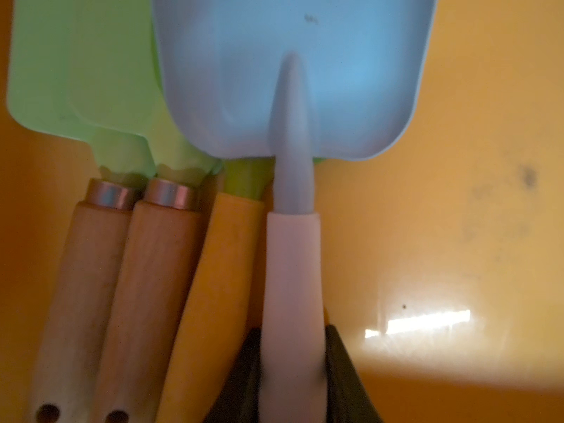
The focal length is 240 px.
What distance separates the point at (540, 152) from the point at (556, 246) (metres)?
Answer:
0.033 m
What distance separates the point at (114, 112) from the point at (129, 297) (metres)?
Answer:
0.056 m
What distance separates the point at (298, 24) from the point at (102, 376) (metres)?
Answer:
0.120 m
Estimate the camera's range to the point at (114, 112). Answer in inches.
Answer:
3.1 in
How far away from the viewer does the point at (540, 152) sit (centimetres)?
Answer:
7.9 cm
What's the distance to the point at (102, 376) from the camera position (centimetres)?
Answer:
7.6 cm
